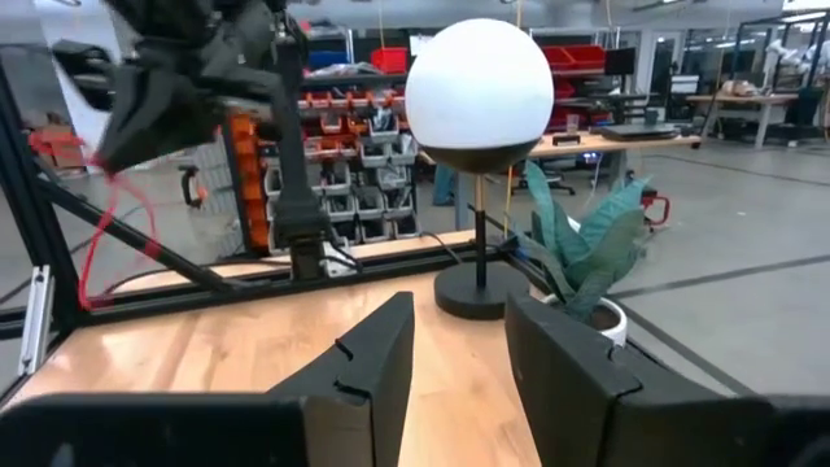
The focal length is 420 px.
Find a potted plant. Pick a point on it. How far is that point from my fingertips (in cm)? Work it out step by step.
Where the fingertips would meet: pixel (457, 308), depth ≈ 10.9 cm
Potted plant: pixel (584, 279), depth ≈ 43.5 cm
Forward = object depth - fingertip depth = 43.5 - 10.9 = 32.6 cm
Right of the fingertips ≈ 16.3 cm
Down from the fingertips ≈ 2.6 cm
Distance = √(forward² + right² + down²) = √(32.6² + 16.3² + 2.6²) = 36.5 cm
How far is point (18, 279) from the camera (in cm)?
291.3
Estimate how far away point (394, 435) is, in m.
0.080
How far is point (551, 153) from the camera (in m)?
2.434
